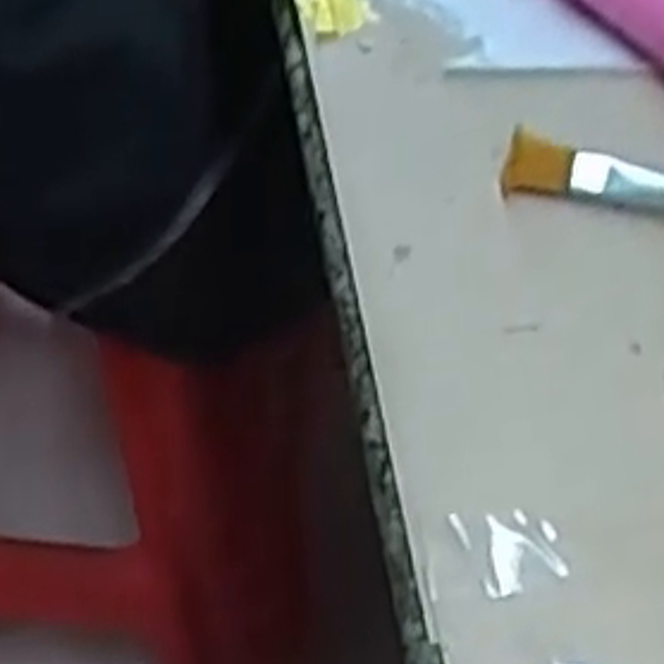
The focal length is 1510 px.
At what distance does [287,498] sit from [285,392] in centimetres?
9.1

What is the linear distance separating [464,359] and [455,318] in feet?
0.035

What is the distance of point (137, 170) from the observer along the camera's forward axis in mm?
605

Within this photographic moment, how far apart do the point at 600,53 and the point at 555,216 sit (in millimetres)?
57

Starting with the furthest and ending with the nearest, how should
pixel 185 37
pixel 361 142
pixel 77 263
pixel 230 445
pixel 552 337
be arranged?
pixel 230 445 > pixel 77 263 > pixel 185 37 > pixel 361 142 > pixel 552 337

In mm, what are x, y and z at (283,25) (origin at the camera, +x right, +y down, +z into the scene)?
(-13, -81, 395)

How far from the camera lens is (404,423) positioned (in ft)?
0.996

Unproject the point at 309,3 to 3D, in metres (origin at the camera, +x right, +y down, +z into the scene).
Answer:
(-0.006, -0.085, 0.383)

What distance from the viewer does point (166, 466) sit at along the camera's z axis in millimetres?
1302

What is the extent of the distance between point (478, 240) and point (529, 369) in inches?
1.44

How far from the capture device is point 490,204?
34.1cm

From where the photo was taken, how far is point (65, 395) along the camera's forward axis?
129.1cm

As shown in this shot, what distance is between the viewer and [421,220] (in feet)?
1.104

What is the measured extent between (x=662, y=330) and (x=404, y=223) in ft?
0.198

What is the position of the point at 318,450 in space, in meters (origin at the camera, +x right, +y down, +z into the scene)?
(-0.011, 0.096, 1.241)

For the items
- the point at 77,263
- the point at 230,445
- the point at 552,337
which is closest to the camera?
the point at 552,337

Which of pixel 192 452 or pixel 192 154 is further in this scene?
pixel 192 452

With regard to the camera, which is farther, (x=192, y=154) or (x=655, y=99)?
(x=192, y=154)

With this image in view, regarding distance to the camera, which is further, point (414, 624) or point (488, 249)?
point (488, 249)

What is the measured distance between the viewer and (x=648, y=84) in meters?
0.364

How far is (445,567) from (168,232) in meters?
0.370

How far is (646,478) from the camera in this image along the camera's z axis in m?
0.296

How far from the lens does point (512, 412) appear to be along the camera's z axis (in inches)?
11.94
